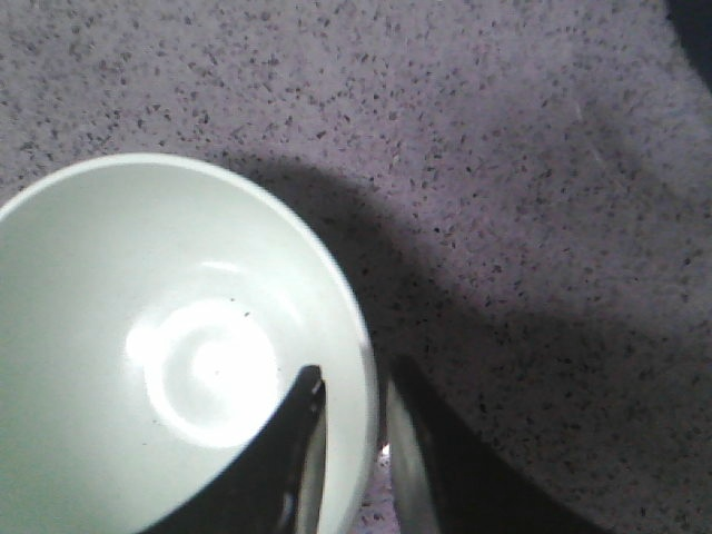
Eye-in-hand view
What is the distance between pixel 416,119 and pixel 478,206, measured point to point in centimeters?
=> 3.8cm
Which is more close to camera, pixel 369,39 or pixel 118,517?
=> pixel 118,517
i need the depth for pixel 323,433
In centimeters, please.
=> 9.6cm
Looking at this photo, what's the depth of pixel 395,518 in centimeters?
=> 18.6cm
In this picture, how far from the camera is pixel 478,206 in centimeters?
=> 19.0cm
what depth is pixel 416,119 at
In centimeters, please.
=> 19.6cm
